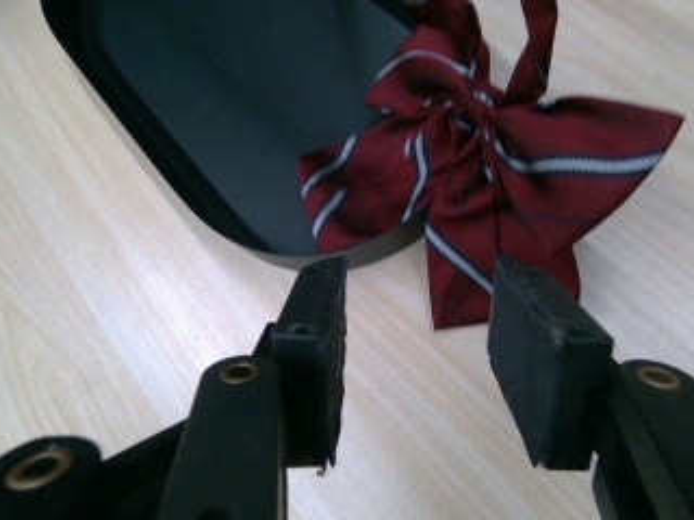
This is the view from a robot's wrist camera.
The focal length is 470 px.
Operator: Please determine whether the tray at pixel (237, 120) is closer to the camera than point (569, 254). (Y/N)
Robot: N.
Operator: Check whether the distance from the camera to point (204, 300) is below 5 inches. (Y/N)
Robot: N.
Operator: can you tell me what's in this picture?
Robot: a black gripper is open above a pale wood-look surface, with a dark red striped bow lying partly over the edge of a dark tray.
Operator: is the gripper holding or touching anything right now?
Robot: nothing that i can see
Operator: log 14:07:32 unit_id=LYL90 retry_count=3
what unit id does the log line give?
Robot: LYL90
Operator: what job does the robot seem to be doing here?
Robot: it looks like it's either picking up the cloth item or has just put it down by the container.
Operator: How much distance separates the camera from point (191, 215)? Round it.
Robot: ~10 inches.
